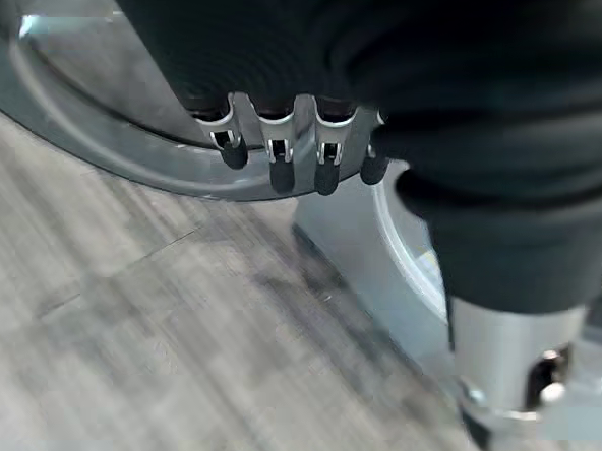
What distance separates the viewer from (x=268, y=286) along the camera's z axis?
0.59 meters

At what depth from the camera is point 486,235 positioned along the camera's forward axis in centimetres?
5.7

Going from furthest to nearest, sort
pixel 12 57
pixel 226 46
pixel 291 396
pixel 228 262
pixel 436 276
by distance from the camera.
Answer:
1. pixel 228 262
2. pixel 291 396
3. pixel 436 276
4. pixel 12 57
5. pixel 226 46

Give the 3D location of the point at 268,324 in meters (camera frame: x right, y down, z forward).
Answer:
(-0.057, 0.178, 0.559)

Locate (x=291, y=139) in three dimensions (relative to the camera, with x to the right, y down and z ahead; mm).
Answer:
(-4, -40, 151)

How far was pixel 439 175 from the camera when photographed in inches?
2.35

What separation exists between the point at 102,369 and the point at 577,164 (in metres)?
0.59

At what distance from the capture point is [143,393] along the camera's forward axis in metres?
0.47

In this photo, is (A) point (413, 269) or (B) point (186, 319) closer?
(A) point (413, 269)

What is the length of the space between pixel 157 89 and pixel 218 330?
41.7 centimetres

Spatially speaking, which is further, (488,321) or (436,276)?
(436,276)

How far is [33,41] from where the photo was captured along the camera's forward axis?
194 millimetres

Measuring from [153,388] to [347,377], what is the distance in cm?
31.2

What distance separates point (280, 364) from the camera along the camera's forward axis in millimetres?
529

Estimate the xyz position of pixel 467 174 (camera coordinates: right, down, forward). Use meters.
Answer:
(0.029, -0.009, 0.055)

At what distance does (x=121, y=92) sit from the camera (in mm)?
218

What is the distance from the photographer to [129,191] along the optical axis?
24.96 inches

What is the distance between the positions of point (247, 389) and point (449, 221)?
1.723 ft

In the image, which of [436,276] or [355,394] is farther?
[355,394]

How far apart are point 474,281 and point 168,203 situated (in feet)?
2.13

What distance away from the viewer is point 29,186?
594 mm

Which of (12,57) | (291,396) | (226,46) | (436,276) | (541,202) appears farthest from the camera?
(291,396)

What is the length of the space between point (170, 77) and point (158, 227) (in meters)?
0.57
